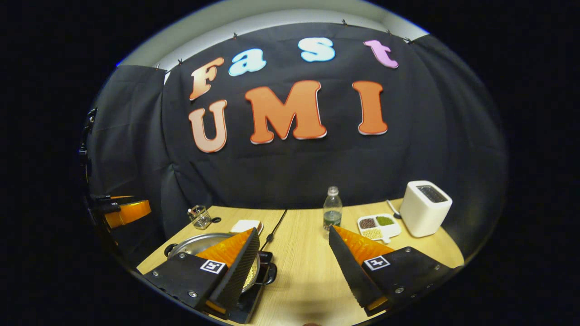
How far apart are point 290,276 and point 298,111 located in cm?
71.6

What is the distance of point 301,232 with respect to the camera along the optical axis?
506 mm

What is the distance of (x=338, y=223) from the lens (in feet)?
1.35

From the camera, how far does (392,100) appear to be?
533mm

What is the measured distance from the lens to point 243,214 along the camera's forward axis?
0.66 m

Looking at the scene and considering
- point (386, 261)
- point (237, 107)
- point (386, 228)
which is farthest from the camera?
point (237, 107)

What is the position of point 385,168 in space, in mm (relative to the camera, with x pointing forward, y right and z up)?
(633, 479, -13)

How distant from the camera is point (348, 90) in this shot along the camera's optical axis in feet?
1.85

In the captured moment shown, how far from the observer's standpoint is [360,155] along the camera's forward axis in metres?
0.64

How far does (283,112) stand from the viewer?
63.3 cm

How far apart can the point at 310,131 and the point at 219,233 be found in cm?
58.4

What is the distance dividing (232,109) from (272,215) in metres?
0.64

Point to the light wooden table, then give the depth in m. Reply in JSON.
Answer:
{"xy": [303, 258], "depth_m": 0.372}

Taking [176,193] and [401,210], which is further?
[176,193]

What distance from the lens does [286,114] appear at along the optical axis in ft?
2.08

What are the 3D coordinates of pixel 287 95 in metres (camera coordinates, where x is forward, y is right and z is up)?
(0.610, -0.019, 0.379)

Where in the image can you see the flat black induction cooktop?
(253, 303)

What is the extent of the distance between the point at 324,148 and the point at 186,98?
944 millimetres

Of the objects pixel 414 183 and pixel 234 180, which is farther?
pixel 234 180
